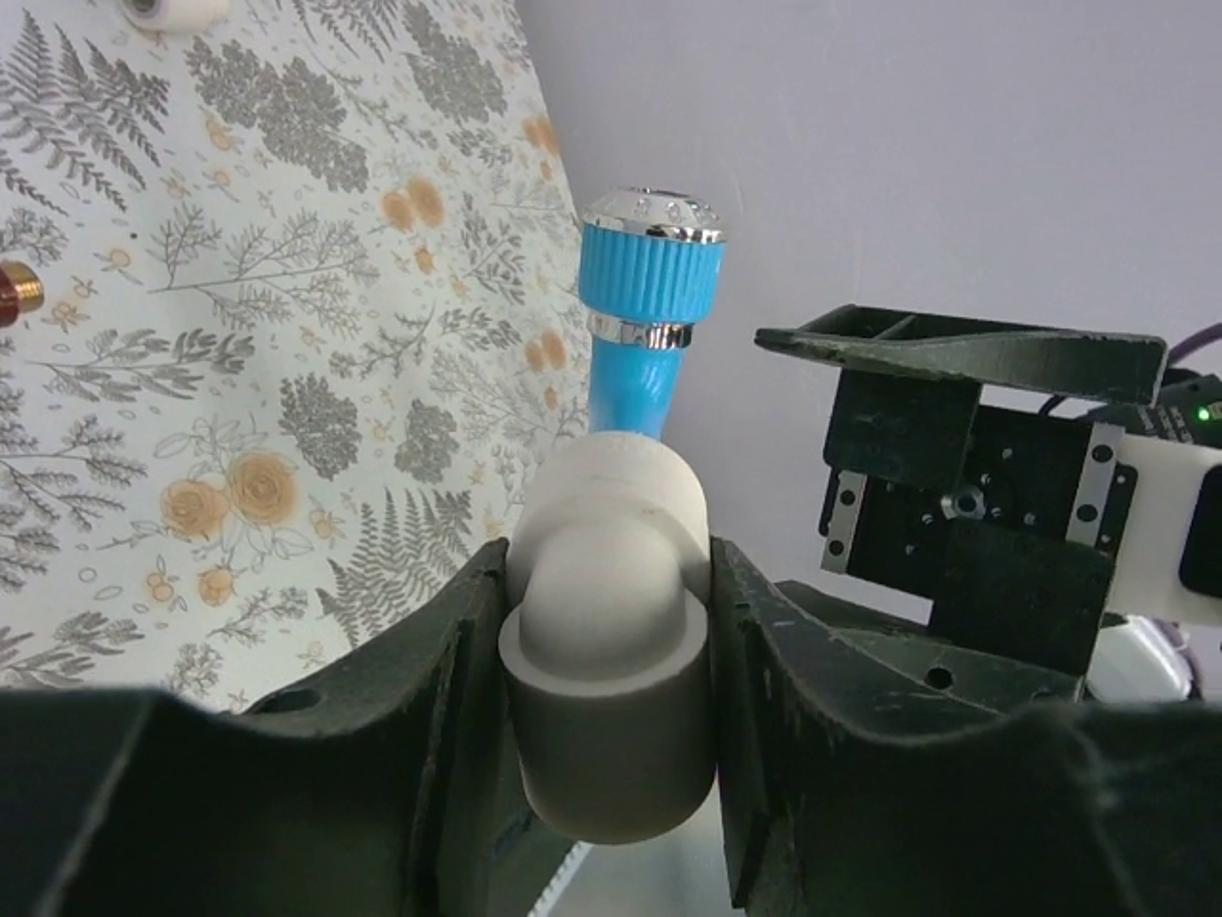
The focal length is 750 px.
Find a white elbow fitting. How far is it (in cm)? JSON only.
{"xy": [604, 635], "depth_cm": 11.1}
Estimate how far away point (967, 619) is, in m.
0.254
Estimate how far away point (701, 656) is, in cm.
11.6
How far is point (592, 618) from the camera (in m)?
0.112
